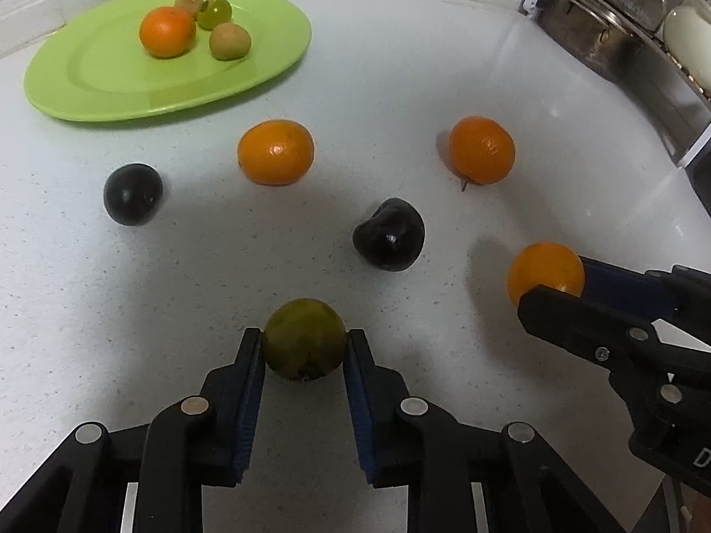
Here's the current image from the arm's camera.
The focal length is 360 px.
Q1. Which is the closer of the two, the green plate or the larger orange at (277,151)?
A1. That would be the larger orange.

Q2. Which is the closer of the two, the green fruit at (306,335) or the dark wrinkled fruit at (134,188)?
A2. That would be the green fruit.

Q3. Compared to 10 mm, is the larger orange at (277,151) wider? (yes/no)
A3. Yes.

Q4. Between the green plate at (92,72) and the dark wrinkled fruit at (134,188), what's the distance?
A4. My estimate is 146 mm.

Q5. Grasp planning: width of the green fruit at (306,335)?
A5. Probably around 27 mm.

